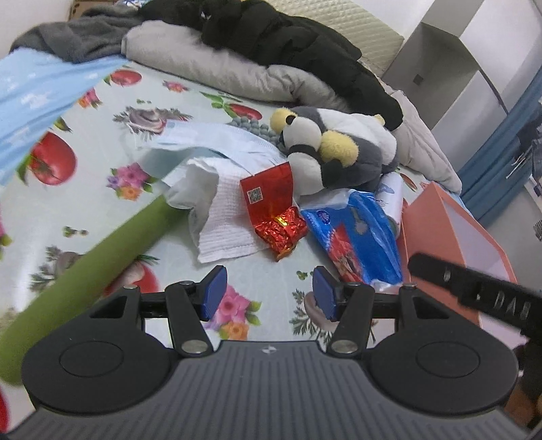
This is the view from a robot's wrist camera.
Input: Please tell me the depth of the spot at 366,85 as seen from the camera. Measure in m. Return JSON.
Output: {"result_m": 0.510}
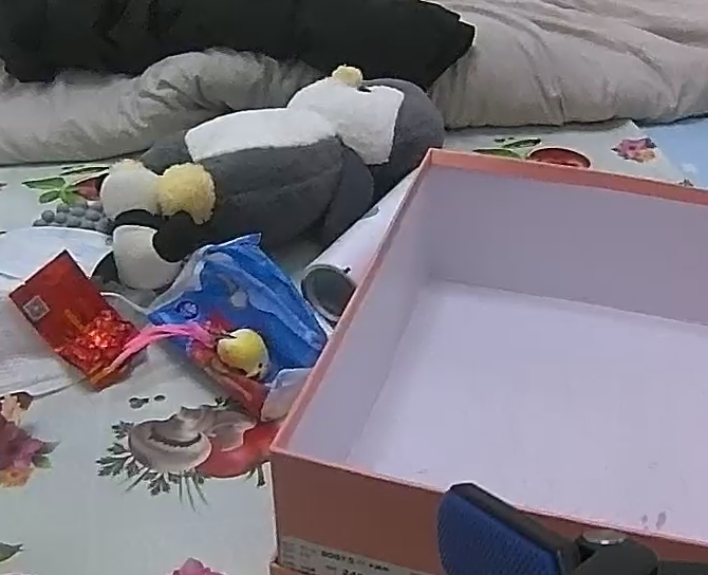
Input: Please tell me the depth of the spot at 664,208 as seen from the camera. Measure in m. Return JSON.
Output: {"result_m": 0.566}
